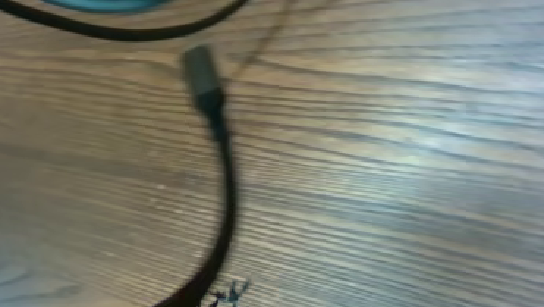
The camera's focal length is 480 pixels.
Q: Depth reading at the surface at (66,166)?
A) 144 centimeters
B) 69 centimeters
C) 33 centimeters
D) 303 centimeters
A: C) 33 centimeters
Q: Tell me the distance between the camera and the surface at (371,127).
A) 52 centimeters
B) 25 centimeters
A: B) 25 centimeters
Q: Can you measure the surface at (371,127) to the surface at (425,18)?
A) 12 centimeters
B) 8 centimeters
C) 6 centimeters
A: C) 6 centimeters
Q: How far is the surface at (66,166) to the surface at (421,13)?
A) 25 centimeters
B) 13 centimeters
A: A) 25 centimeters
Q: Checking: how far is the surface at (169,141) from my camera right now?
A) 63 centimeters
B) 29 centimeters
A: B) 29 centimeters
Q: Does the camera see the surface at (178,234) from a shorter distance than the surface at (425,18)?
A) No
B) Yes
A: A) No
